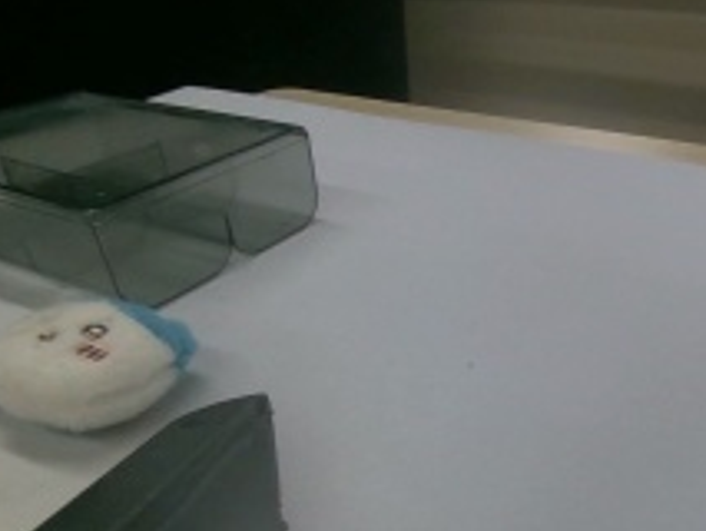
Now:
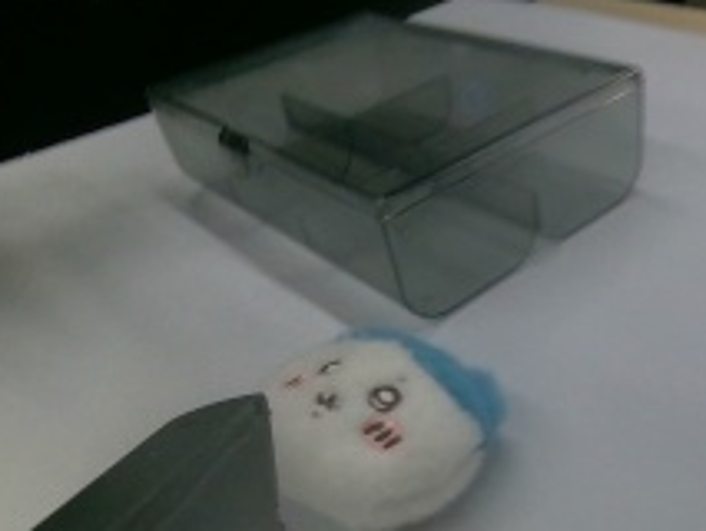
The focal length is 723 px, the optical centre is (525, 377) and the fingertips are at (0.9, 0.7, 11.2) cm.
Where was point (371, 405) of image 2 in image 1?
[84, 335]
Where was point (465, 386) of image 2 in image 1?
[161, 326]
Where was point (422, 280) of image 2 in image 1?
[136, 285]
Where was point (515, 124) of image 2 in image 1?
[205, 161]
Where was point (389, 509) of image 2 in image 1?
[101, 402]
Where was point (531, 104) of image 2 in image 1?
[218, 150]
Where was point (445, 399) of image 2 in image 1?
[143, 330]
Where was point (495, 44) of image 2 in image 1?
[186, 111]
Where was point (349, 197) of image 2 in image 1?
[62, 212]
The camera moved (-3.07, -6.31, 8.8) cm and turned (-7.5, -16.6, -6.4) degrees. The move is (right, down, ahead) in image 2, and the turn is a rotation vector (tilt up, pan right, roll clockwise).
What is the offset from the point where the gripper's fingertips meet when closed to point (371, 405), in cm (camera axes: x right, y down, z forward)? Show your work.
Same point in image 1: (84, 335)
Lens distortion: small
Corrected for the turn = (84, 335) rotated by (7.5, 16.6, 6.4) degrees = (340, 216)
Disparity in y = 216 − 405 = -189 px
Pixels from centre = 216 − 377 = -161 px
Depth = (focal length × move down − pixels from centre × move ahead) ÷ disparity = (723 × (-6.31) − (-161) × 8.8) ÷ (-189) = (-4562.13 − (-1416.8)) ÷ (-189) = -3145.33 ÷ (-189) = 16.6 cm
Right of the camera = (x − centre x) × depth ÷ focal length = (371 − 525) × 16.6 ÷ 723 = -3.5 cm
Down from the camera = (y − centre y) × depth ÷ focal length = (405 − 377) × 16.6 ÷ 723 = 0.6 cm
From the fingertips = (right, down, depth) − fingertips = (-3.5, 0.6, 16.6) − (0.9, 0.7, 11.2) = (-4.4, -0.1, 5.4) cm
Between the fingers? no
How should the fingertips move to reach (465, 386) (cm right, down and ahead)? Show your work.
Same point in image 1: (161, 326)
Lens distortion: small
Corrected for the turn = (161, 326) rotated by (7.5, 16.6, 6.4) degrees = (403, 212)
Disparity in y = 212 − 386 = -174 px
Pixels from centre = 212 − 377 = -165 px
Depth = (focal length × move down − pixels from centre × move ahead) ÷ disparity = (723 × (-6.31) − (-165) × 8.8) ÷ (-174) = (-4562.13 − (-1452)) ÷ (-174) = -3110.13 ÷ (-174) = 17.9 cm
Right of the camera = (x − centre x) × depth ÷ focal length = (465 − 525) × 17.9 ÷ 723 = -1.5 cm
Down from the camera = (y − centre y) × depth ÷ focal length = (386 − 377) × 17.9 ÷ 723 = 0.2 cm
From the fingertips = (right, down, depth) − fingertips = (-1.5, 0.2, 17.9) − (0.9, 0.7, 11.2) = (-2.4, -0.5, 6.7) cm
Between the fingers? no
